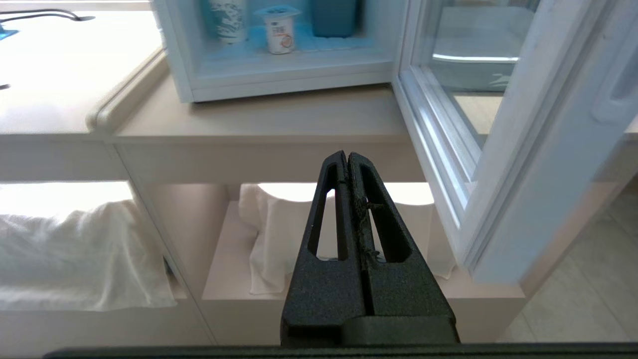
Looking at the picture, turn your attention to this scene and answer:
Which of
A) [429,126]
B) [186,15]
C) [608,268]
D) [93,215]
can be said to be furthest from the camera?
[608,268]

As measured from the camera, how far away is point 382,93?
556 millimetres

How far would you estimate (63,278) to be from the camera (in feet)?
2.697

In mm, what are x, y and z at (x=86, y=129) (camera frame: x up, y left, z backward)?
(76, 339, -475)

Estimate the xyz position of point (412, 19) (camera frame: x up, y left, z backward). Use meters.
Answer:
(0.224, -0.128, -0.448)

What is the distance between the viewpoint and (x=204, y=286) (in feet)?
2.737

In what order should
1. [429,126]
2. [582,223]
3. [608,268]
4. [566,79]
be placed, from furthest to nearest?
[608,268], [582,223], [429,126], [566,79]

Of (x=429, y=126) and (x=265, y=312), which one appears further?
(x=265, y=312)

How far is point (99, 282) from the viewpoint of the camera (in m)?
0.810

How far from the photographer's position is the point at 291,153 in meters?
0.491

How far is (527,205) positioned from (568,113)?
0.066m

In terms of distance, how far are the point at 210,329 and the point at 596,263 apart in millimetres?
1506

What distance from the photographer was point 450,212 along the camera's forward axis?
0.955 feet

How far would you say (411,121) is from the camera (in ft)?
1.361

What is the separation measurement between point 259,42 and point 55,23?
698 millimetres

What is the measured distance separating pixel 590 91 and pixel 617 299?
154.4cm

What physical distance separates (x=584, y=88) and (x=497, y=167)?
0.068 meters

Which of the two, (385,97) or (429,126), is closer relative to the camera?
(429,126)

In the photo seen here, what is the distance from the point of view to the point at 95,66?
2.165 ft

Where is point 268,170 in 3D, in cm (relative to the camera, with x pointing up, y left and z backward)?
(1.8, 8.0, -51.6)

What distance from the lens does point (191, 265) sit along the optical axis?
75.8 centimetres

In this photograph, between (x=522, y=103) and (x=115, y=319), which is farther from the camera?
(x=115, y=319)

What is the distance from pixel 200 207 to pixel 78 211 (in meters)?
0.282
